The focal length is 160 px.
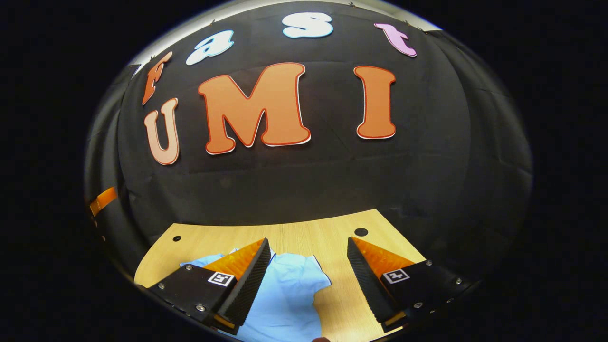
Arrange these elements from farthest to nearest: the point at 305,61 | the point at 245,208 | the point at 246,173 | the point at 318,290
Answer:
the point at 245,208, the point at 246,173, the point at 305,61, the point at 318,290

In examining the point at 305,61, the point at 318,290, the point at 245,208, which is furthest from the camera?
the point at 245,208

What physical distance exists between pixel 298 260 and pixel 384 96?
2.260 ft

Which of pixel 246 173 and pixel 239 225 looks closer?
pixel 246 173

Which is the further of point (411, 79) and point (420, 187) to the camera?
point (420, 187)

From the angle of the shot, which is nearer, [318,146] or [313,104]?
[313,104]

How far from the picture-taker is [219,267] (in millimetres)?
77

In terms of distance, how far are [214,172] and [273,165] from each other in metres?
0.234

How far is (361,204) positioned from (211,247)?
683 mm

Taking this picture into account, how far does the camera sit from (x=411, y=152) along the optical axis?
20.49 inches

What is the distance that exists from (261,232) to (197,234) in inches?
13.42

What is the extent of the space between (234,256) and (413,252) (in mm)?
527

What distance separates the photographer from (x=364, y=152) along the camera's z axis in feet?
1.682

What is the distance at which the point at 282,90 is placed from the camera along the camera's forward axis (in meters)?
0.392

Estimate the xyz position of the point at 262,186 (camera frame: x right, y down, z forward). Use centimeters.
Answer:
(-15.8, 5.1, 55.1)

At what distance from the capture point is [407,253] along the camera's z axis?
1.152 ft

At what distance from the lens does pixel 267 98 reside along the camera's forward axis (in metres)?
0.400

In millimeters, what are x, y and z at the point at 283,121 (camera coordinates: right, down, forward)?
(-65, -187, 440)

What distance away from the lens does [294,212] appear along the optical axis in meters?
0.625

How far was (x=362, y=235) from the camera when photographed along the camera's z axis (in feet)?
1.640

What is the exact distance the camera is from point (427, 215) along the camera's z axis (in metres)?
0.535

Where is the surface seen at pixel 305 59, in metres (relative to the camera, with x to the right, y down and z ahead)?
(0.001, -0.412, 0.347)

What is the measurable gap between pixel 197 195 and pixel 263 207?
31.4cm
